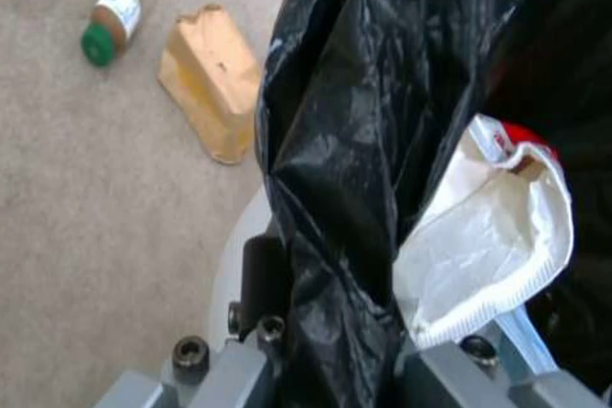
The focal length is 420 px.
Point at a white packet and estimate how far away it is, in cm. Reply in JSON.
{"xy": [486, 247], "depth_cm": 17.0}
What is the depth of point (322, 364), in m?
0.087
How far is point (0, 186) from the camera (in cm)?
45.4
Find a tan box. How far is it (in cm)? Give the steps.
Location: (212, 80)
Endpoints: (181, 108), (256, 58)
Apparent span = sqrt((256 - 181)**2 + (108 - 58)**2) = 90 px
Real span ~ 12.0 cm
Distance from the camera = focal length * real span / apparent span = 420 * 12.0 / 90 = 56.0 cm
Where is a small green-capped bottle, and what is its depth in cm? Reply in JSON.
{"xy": [110, 22], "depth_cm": 53.3}
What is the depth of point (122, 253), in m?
0.499
